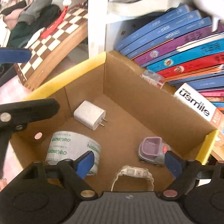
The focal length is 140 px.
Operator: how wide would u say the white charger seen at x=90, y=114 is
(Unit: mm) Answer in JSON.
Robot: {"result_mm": 56}
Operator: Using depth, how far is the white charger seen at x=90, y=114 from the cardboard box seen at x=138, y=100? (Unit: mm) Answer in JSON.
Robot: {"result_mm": 97}
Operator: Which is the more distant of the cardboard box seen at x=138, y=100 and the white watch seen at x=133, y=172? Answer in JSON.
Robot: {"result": "cardboard box"}
